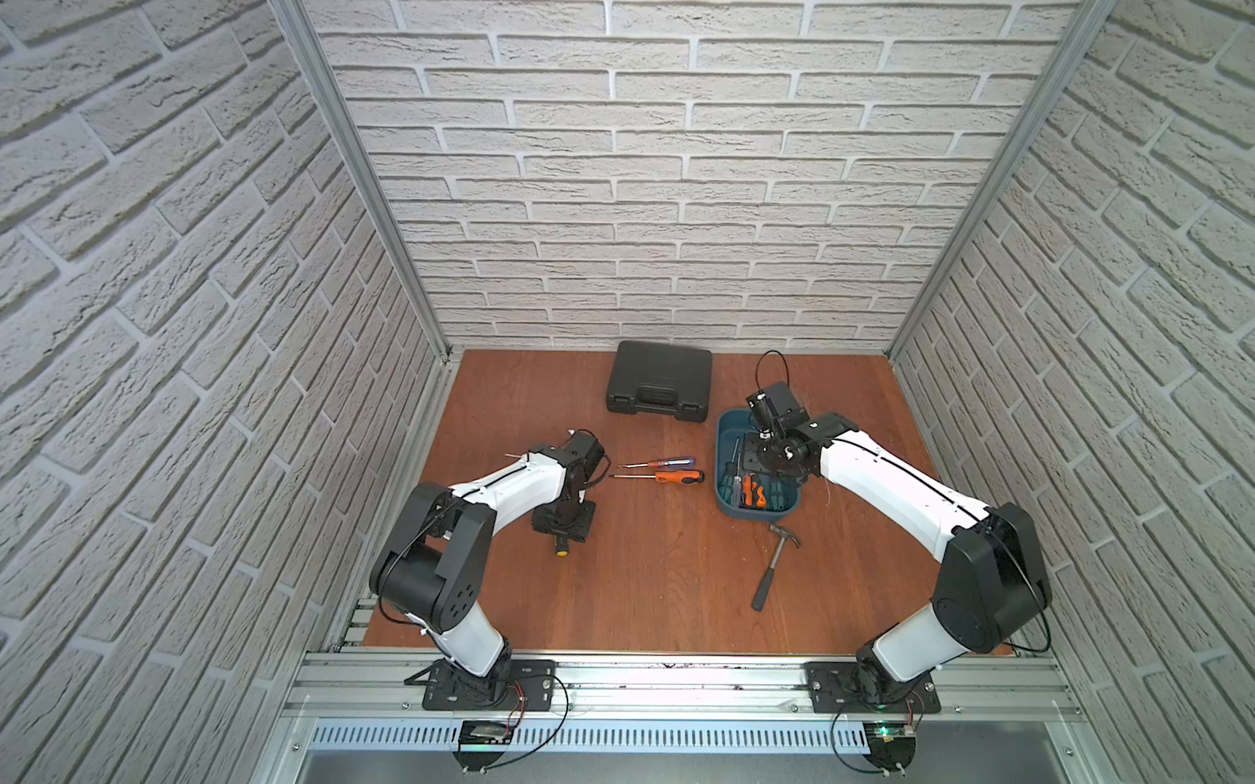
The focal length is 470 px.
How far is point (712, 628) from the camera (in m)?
0.820
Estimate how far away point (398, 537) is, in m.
0.482
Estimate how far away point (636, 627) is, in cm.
81.6
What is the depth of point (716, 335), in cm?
124.2
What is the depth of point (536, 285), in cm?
112.1
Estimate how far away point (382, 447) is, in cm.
99.7
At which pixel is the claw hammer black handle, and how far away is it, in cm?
(760, 598), 84.4 cm
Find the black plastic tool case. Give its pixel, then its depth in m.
(635, 365), 1.164 m
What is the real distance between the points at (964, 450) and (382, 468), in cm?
122.9
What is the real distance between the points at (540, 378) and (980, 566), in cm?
95.0
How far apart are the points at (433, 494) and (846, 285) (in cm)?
100.7
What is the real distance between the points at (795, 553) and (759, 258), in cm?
62.9
